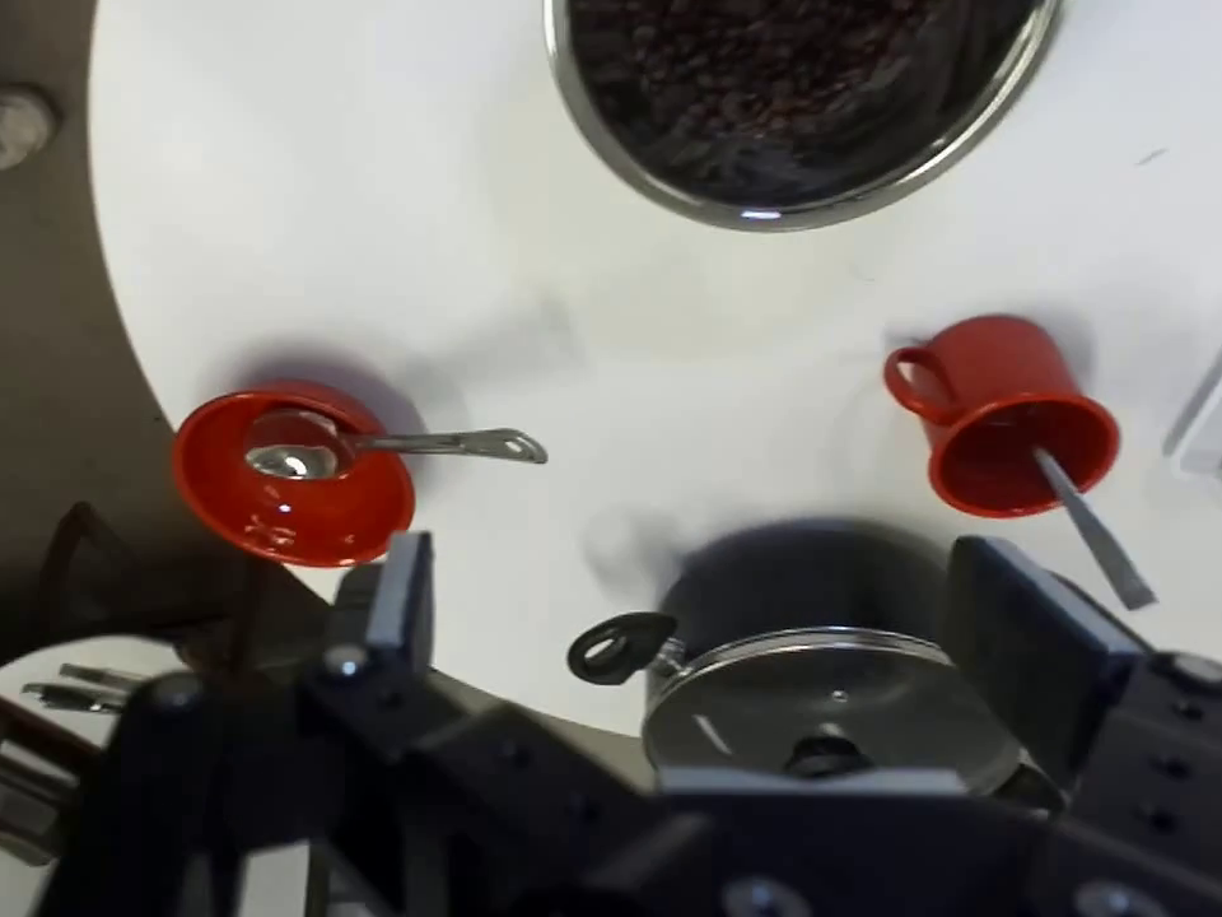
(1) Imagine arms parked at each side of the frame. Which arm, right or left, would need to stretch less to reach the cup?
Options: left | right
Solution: right
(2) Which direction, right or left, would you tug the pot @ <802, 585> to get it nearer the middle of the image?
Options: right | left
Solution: left
